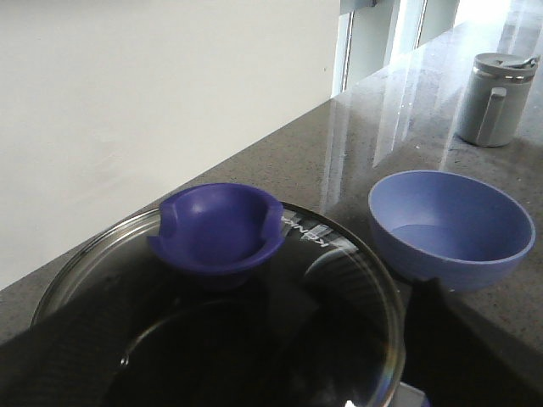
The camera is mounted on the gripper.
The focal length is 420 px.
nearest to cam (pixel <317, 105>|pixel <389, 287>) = pixel <389, 287>
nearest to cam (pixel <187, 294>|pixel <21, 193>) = pixel <187, 294>
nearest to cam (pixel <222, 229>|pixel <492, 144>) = pixel <222, 229>
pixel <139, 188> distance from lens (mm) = 488
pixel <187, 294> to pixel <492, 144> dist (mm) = 598
